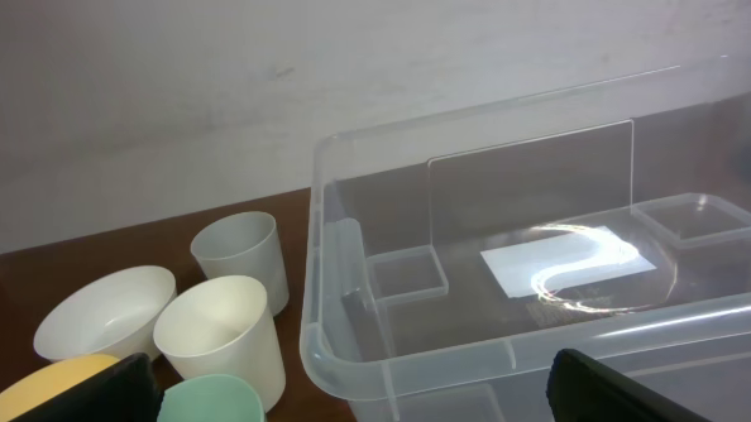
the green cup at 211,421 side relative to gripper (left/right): left
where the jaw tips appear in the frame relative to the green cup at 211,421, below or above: above
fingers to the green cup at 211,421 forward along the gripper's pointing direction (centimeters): 9
